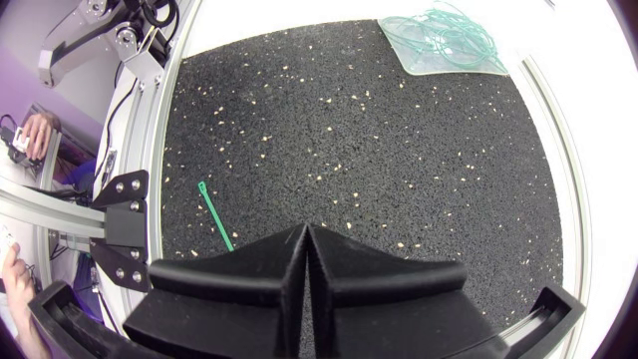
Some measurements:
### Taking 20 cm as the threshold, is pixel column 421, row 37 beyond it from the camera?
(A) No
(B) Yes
B

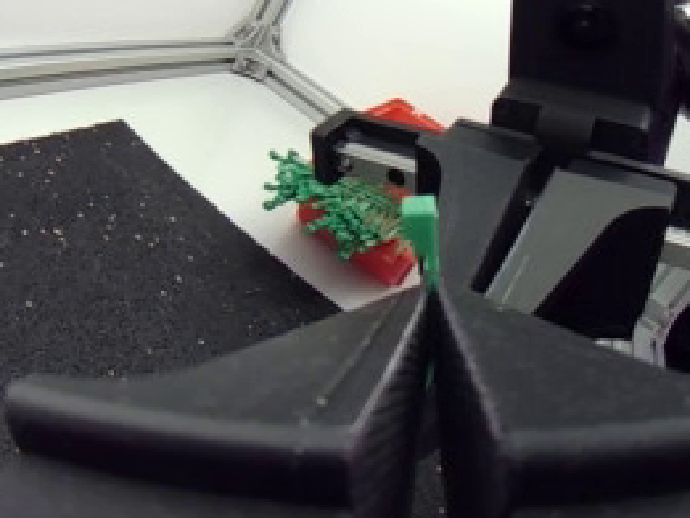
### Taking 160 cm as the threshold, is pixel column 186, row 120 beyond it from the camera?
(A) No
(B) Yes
A

